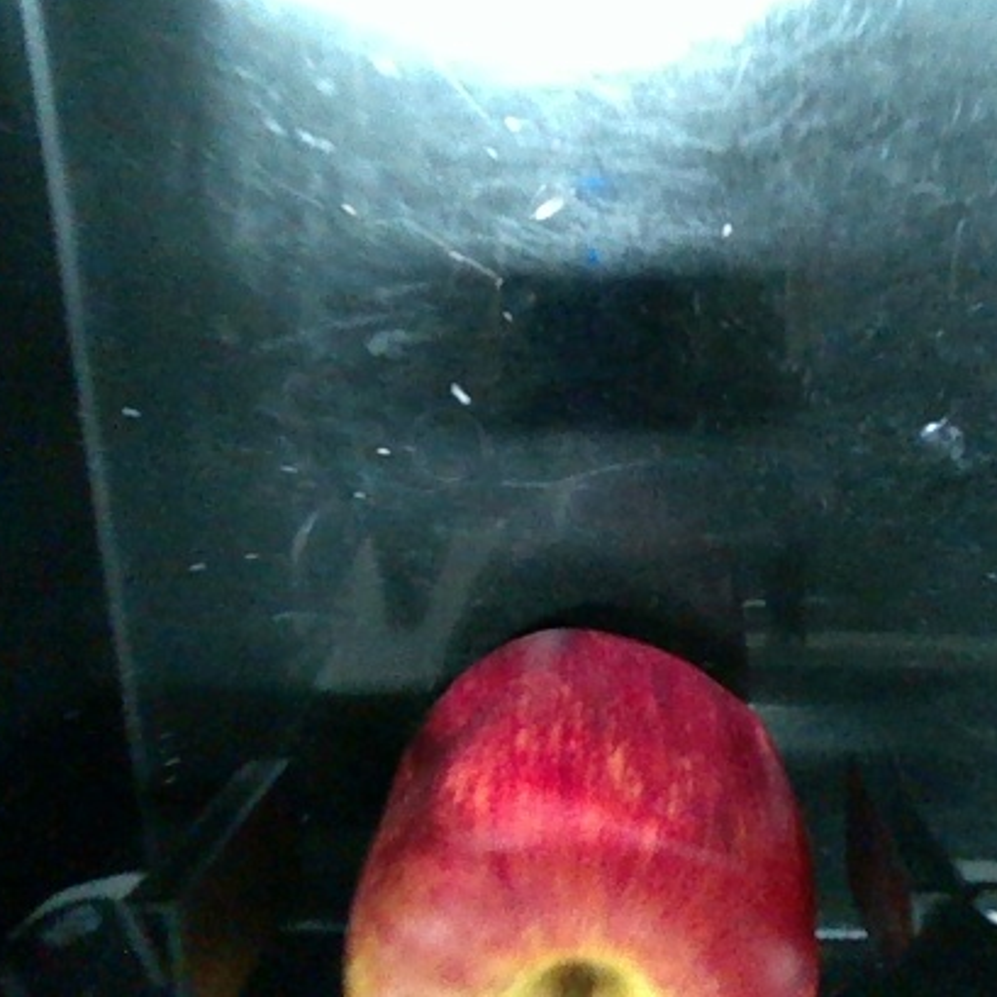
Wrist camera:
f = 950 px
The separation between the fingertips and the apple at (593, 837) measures 4 cm.
